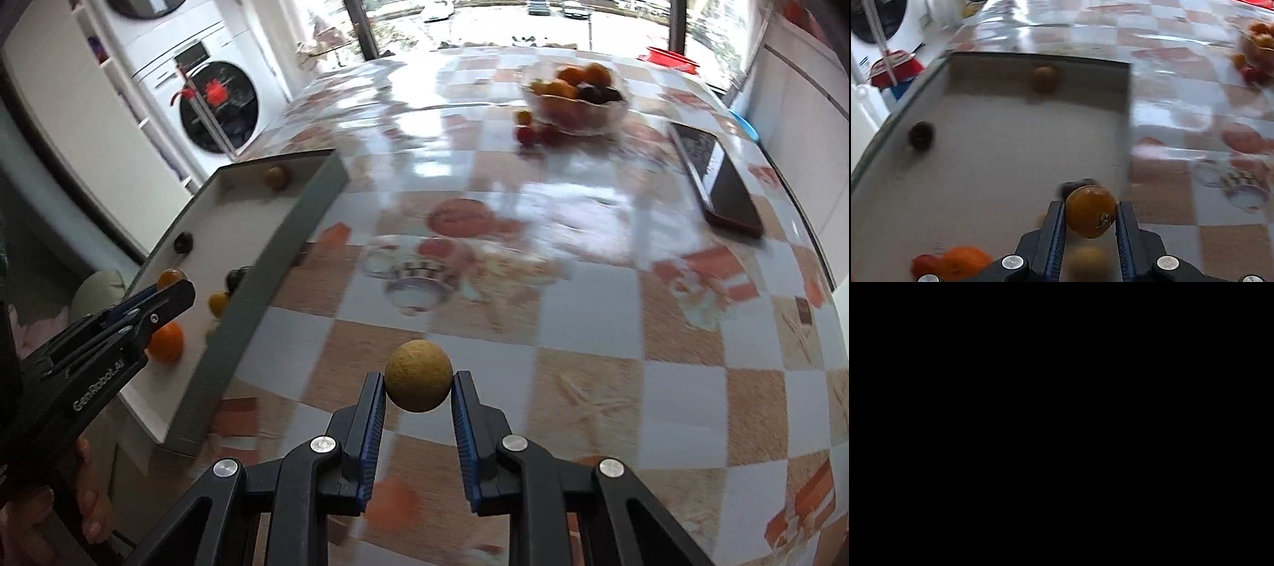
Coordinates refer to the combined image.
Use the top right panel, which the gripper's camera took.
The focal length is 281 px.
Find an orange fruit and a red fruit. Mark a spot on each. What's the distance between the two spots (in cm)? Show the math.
Orange fruit: pixel (1091, 211), depth ≈ 11.0 cm
Red fruit: pixel (923, 265), depth ≈ 13.8 cm
Gap in the image plane ≈ 11.5 cm
Depth gap = 13.8 - 11.0 = 2.8 cm
Distance = √(gap in the image plane² + depth gap²) = √(11.5² + 2.8²) = 11.8 cm
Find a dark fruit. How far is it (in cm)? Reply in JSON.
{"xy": [922, 135], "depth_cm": 21.9}
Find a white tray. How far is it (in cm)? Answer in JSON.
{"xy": [979, 154], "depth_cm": 22.9}
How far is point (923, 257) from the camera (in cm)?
14.3
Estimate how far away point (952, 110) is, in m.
0.27
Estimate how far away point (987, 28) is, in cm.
40.5
